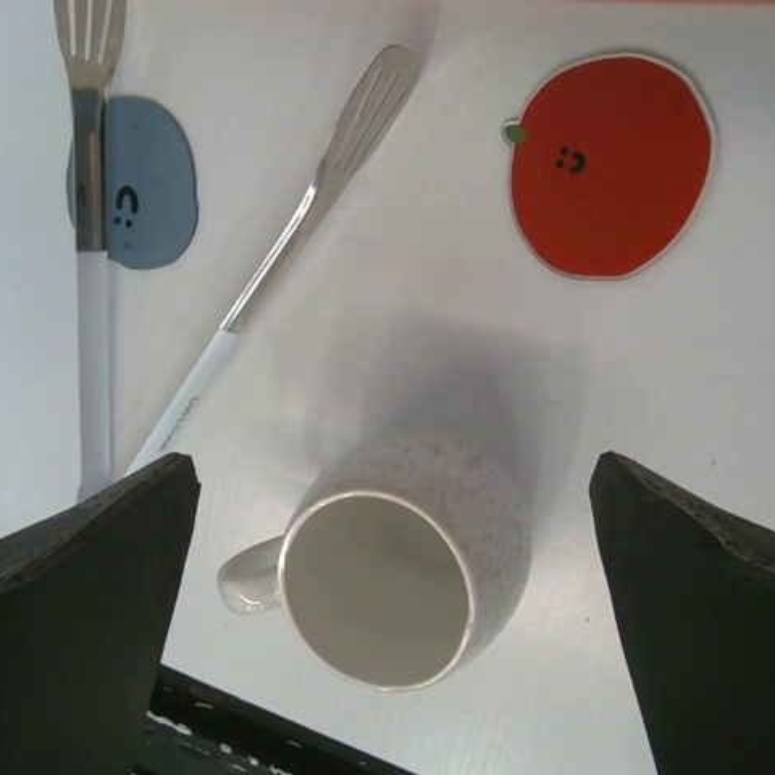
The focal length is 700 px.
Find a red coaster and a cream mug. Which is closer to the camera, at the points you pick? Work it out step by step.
Red coaster: at (611, 136), depth: about 27.8 cm
Cream mug: at (393, 569), depth: about 32.2 cm
Compare the depths: 27.8 < 32.2
Closer to the camera: red coaster
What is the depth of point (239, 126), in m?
0.334
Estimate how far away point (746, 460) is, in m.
0.281
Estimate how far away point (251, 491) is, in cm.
36.5
